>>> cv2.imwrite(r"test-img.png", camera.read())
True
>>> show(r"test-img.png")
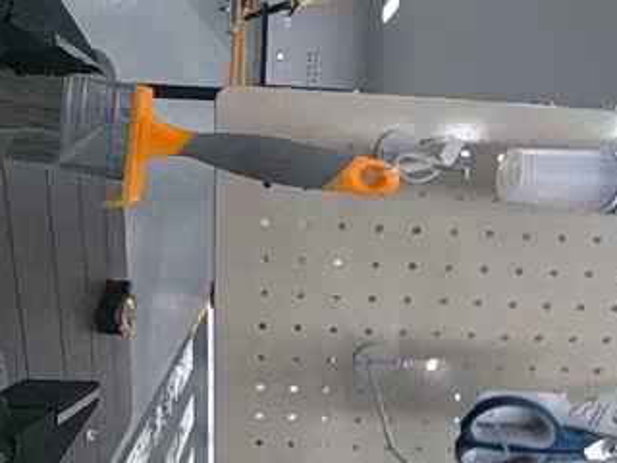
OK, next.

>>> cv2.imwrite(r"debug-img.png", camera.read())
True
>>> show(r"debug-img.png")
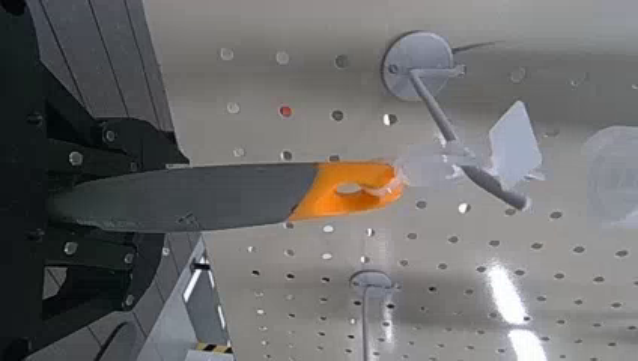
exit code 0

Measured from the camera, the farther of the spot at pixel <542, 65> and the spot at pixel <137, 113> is the spot at pixel <137, 113>.
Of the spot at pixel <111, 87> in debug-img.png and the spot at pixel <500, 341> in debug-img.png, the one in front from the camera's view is the spot at pixel <500, 341> in debug-img.png.
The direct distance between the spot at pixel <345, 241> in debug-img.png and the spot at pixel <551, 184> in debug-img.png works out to 13.4 cm.
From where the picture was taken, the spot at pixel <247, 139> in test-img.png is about 21.5 cm away.
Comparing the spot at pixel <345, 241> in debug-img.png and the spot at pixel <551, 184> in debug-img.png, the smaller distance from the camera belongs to the spot at pixel <551, 184> in debug-img.png.
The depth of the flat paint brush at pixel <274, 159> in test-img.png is 21.3 cm.
